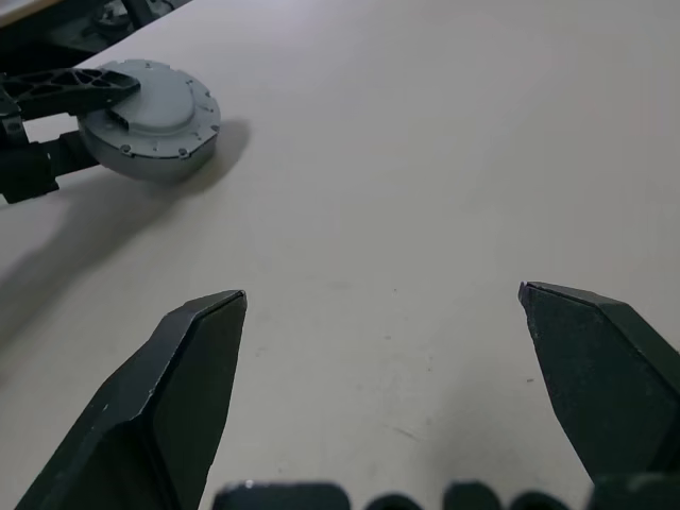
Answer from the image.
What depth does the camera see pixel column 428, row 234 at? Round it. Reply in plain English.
From the lens, pixel column 428, row 234 is about 20 centimetres away.
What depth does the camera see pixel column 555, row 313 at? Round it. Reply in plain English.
From the lens, pixel column 555, row 313 is about 9 centimetres away.
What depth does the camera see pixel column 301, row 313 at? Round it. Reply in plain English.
From the lens, pixel column 301, row 313 is about 19 centimetres away.
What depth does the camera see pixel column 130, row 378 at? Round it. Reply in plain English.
From the lens, pixel column 130, row 378 is about 6 centimetres away.
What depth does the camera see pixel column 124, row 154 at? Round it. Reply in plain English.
From the lens, pixel column 124, row 154 is about 25 centimetres away.
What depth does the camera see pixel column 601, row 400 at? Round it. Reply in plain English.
From the lens, pixel column 601, row 400 is about 7 centimetres away.
